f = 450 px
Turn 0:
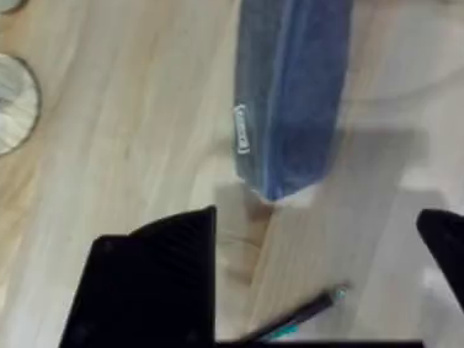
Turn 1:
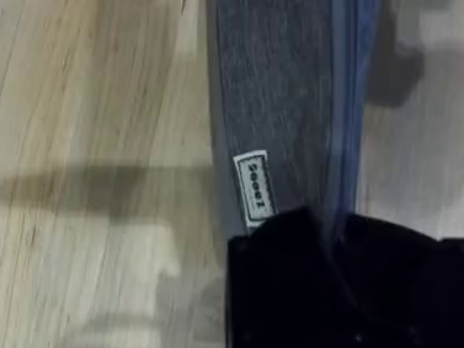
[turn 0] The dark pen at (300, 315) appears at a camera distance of 378 mm.
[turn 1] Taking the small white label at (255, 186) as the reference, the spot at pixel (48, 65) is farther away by 38 mm.
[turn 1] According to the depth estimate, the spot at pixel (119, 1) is 272 mm from the camera.
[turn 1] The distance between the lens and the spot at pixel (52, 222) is 252 mm.
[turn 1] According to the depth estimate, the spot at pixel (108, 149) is 261 mm from the camera.
